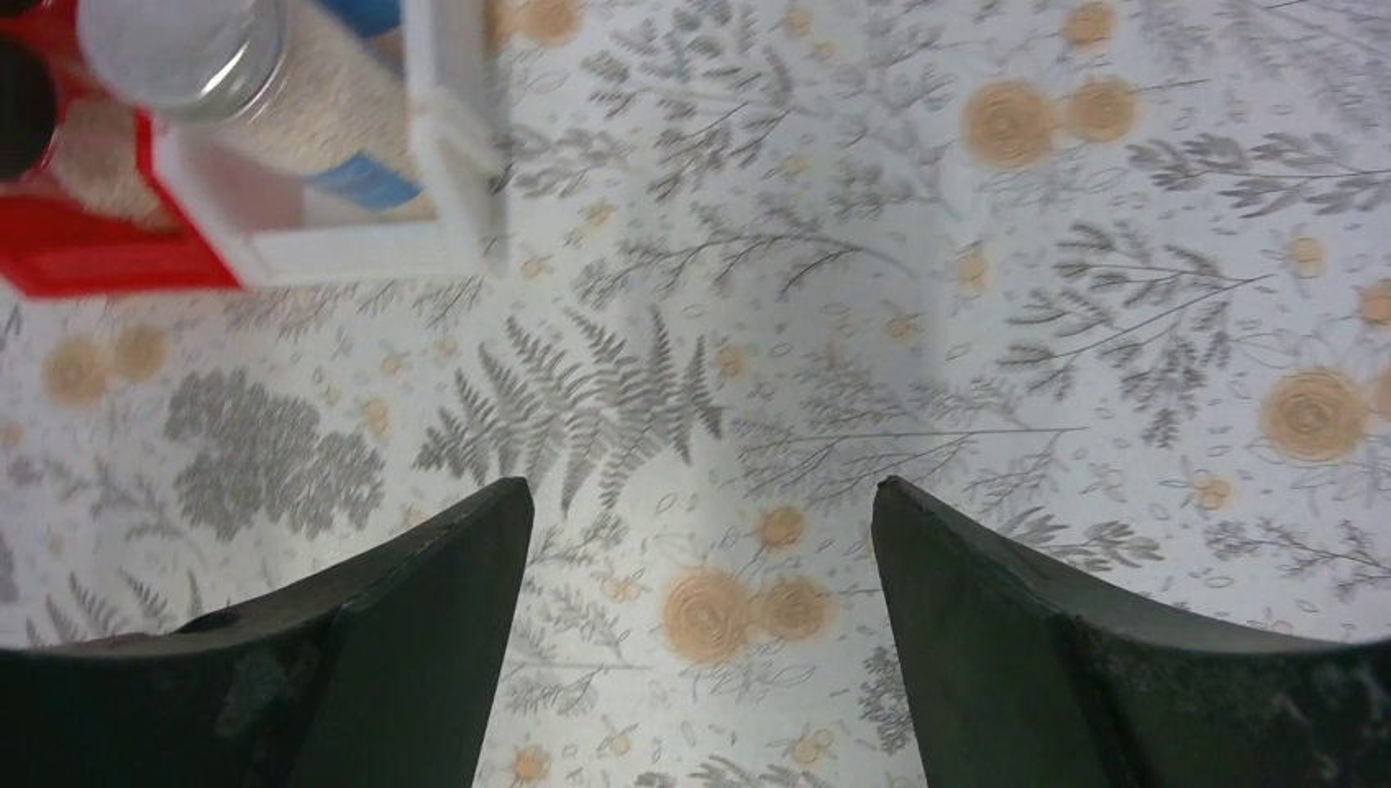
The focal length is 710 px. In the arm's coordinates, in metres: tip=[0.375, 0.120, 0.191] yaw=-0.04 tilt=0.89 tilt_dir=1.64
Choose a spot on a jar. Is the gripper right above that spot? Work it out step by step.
Jar: at (253, 69)
Going straight down, the gripper lands at: (758, 445)
Offset right in the image ≈ -0.138 m
Offset up in the image ≈ 0.118 m
Image right, in the arm's axes = (cos(yaw), sin(yaw)) = (cos(-0.04), sin(-0.04)) = (0.999, -0.040)
Image up, in the arm's axes = (-sin(yaw), cos(yaw)) = (0.040, 0.999)
Move = offset right × image right + offset up × image up = -0.138 × (0.999, -0.040) + 0.118 × (0.040, 0.999) = (-0.133, 0.123) m
Goal = tip + move = (0.375, 0.120) + (-0.133, 0.123) = (0.242, 0.243) m
Distance to move = √((-0.133)² + 0.123²) = 0.181 m
Lined up (within 0.02 m)? 0.181 ≥ 0.02, so no
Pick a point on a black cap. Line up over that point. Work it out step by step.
Black cap: at (36, 77)
Going straight down, the gripper lands at: (758, 445)
Offset right in the image ≈ -0.275 m
Offset up in the image ≈ 0.148 m
Image right, in the arm's axes = (cos(yaw), sin(yaw)) = (cos(-0.04), sin(-0.04)) = (0.999, -0.040)
Image up, in the arm's axes = (-sin(yaw), cos(yaw)) = (0.040, 0.999)
Move = offset right × image right + offset up × image up = -0.275 × (0.999, -0.040) + 0.148 × (0.040, 0.999) = (-0.269, 0.159) m
Goal = tip + move = (0.375, 0.120) + (-0.269, 0.159) = (0.106, 0.279) m
Distance to move = √((-0.269)² + 0.159²) = 0.312 m
Already lined up (within 0.02 m)? 0.312 ≥ 0.02, so no
